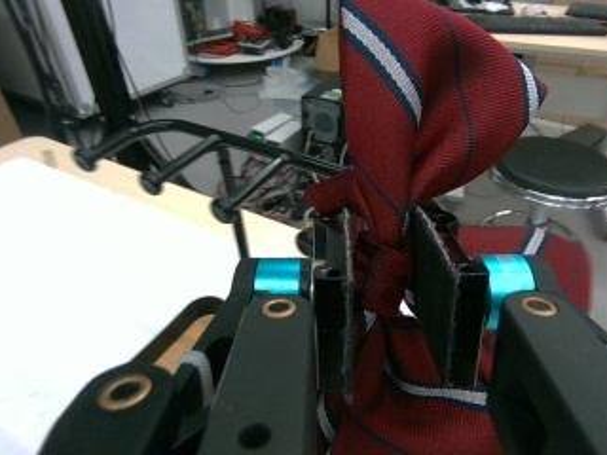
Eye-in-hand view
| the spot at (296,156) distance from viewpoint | 21 centimetres. |
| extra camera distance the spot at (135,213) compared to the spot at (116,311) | 12 centimetres. |
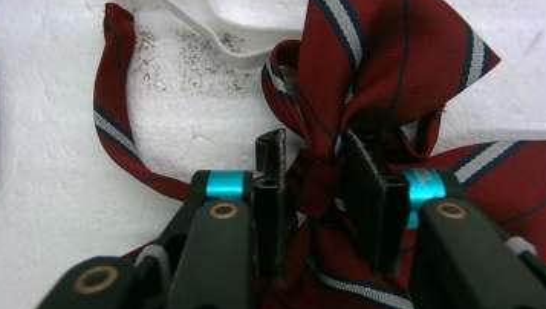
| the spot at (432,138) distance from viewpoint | 9 centimetres. |
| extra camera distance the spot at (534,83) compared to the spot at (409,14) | 3 centimetres. |
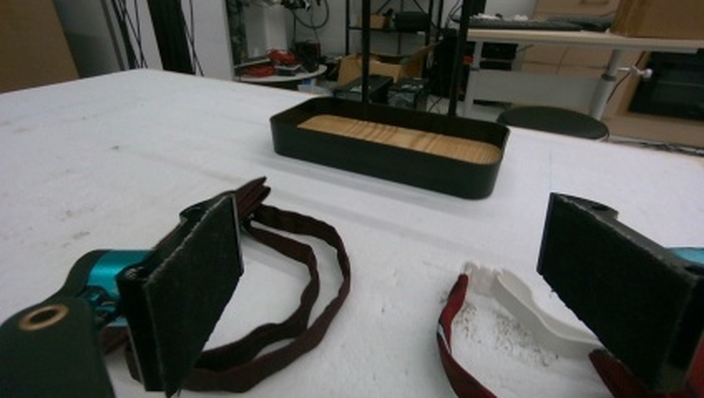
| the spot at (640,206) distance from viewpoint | 26 centimetres. |
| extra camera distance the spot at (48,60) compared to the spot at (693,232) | 132 centimetres. |
